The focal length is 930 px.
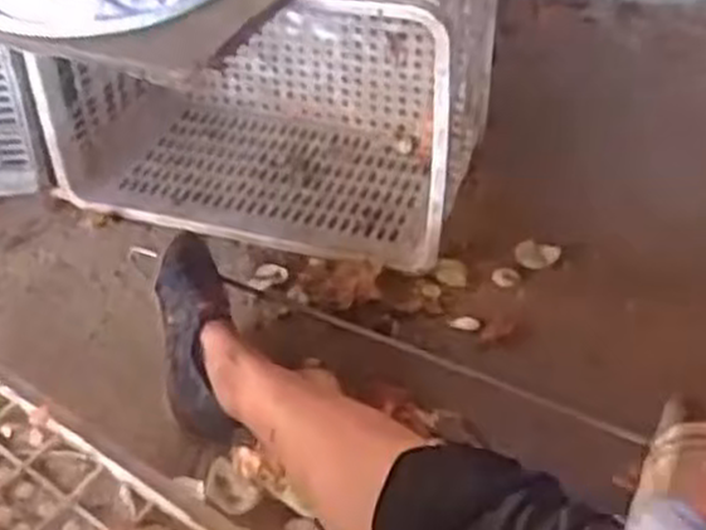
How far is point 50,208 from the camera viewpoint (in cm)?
116.5

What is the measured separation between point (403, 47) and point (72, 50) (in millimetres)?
510

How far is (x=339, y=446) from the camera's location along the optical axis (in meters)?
0.724

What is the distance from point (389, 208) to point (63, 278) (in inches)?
16.02

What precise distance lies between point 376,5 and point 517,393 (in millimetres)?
417

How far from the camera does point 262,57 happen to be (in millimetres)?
1263

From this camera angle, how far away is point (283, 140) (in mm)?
1266

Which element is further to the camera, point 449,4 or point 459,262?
point 459,262

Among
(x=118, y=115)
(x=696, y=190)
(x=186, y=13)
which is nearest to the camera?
(x=186, y=13)

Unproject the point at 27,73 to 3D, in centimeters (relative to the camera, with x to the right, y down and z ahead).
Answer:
(-38.2, -22.4, 105.5)

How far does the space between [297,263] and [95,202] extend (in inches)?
11.16

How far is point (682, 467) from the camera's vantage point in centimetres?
80.7

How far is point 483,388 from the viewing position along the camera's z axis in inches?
38.45

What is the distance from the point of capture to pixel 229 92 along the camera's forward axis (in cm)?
131.6

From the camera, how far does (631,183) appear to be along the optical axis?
1537 millimetres

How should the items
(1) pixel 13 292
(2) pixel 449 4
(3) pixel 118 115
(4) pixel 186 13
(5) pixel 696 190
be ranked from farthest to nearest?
(5) pixel 696 190 > (3) pixel 118 115 > (1) pixel 13 292 > (2) pixel 449 4 > (4) pixel 186 13

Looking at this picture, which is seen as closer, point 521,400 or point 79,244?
point 521,400

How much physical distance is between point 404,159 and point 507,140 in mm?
331

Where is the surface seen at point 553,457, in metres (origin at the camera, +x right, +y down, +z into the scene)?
(0.206, 0.199, 0.999)

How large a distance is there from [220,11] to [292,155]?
1.260 ft

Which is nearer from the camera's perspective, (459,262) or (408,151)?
(459,262)

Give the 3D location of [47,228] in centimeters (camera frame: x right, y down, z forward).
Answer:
(-38.6, -4.6, 114.7)

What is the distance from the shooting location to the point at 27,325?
1.061 meters
